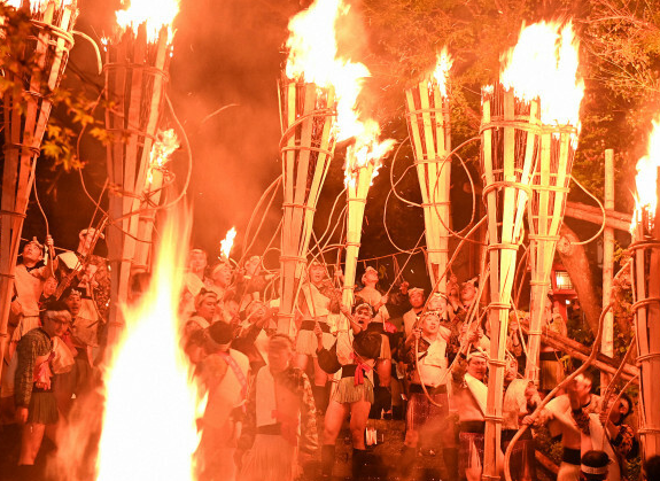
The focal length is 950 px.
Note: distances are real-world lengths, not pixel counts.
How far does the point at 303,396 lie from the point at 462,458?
1981 millimetres

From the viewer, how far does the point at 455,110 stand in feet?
59.1

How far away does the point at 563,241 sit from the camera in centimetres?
1557

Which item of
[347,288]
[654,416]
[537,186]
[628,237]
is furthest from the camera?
[628,237]

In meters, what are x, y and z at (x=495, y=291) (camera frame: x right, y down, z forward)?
(1.72, 0.52, 9.75)

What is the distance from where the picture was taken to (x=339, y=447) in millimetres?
11038

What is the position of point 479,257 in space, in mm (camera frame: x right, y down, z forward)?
(3031, 350, 19110)

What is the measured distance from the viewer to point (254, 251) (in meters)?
19.5

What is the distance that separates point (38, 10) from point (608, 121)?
38.0ft

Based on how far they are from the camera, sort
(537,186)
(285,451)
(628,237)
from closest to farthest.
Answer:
(285,451) < (537,186) < (628,237)

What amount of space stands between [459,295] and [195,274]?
4298 millimetres

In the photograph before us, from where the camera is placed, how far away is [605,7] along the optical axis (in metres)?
16.3

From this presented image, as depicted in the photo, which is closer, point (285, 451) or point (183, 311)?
point (285, 451)

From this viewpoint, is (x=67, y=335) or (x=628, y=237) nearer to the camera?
(x=67, y=335)

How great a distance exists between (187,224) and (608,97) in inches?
395

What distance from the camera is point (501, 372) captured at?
31.0 feet

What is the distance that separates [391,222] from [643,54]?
24.6ft

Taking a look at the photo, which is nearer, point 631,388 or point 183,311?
point 183,311

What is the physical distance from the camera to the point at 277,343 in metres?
9.29

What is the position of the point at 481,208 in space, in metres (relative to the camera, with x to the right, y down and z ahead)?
(3.51, -0.74, 21.83)

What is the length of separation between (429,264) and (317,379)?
2673 mm

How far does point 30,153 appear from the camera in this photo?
359 inches

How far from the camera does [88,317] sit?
11.8m
